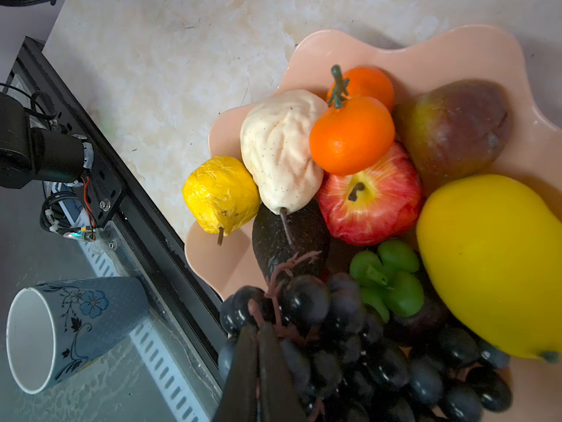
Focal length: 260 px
(1) Check whether the width of the cup at x=69, y=318 is under 10 cm. Reply YES or NO.
Solution: YES
(2) Along the viewing direction, how far away is the brown-green fruit at x=454, y=124 in cm?
Solution: 13.1
(3) For this image, determine the depth of the red apple. Measure in cm.
Solution: 15.4
